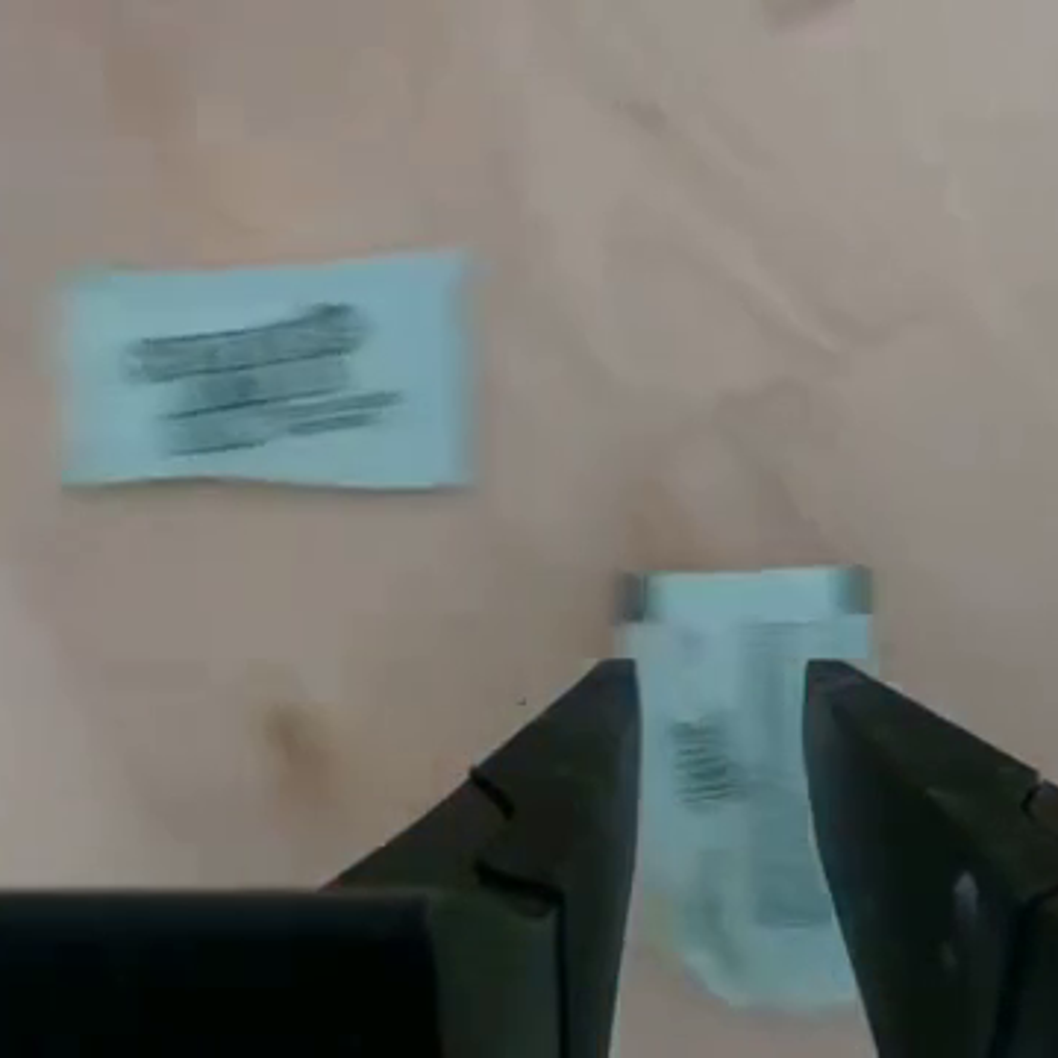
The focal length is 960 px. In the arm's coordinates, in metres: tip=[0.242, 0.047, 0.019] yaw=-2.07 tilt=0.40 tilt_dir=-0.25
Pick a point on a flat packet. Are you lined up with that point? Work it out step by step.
Flat packet: at (745, 636)
Where the gripper would land: (718, 670)
Gap right in the picture ≈ 0.004 m
Gap up in the picture ≈ 0.006 m
Picture right, in the arm's axes = (cos(yaw), sin(yaw)) = (cos(-2.07), sin(-2.07)) = (-0.479, -0.878)
Picture up, in the arm's axes = (-sin(yaw), cos(yaw)) = (0.878, -0.479)
Move = gap right × picture right + gap up × picture up = 0.004 × (-0.479, -0.878) + 0.006 × (0.878, -0.479) = (0.003, -0.006) m
New position = tip + move = (0.242, 0.047) + (0.003, -0.006) = (0.245, 0.041) m
Length of the move = √(0.003² + (-0.006)²) = 0.007 m
Lined up (within 0.02 m)? 0.007 < 0.02, so yes
